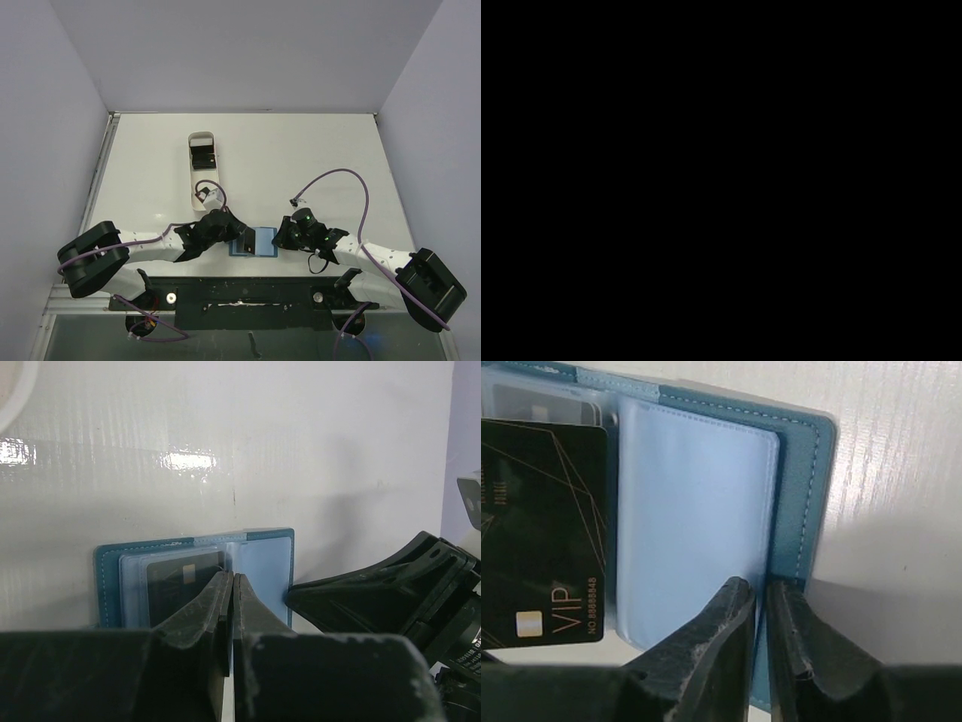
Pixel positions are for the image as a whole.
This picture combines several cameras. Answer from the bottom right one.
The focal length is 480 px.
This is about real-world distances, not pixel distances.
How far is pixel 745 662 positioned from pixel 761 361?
0.08m

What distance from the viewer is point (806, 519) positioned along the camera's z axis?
141 millimetres

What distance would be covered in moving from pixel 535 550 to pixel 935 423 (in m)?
0.14

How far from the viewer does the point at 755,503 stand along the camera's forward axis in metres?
0.15

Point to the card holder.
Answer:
[701, 528]

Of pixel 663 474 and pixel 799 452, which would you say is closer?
pixel 799 452

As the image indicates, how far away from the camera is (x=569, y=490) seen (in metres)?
0.17

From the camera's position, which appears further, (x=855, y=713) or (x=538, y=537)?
(x=538, y=537)

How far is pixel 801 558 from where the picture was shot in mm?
146

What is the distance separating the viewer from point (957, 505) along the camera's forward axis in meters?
0.12

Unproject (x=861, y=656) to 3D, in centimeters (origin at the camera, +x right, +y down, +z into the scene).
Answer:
(2.5, 2.0, 8.3)

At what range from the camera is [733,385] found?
0.14m

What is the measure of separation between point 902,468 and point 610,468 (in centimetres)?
10.4

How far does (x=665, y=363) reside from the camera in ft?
0.52

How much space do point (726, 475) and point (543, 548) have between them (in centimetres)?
7.4

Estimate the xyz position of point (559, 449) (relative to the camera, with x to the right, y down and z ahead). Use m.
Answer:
(-0.054, -0.031, 0.168)

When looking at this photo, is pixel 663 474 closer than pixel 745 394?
No

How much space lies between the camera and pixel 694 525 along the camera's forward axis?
0.537ft
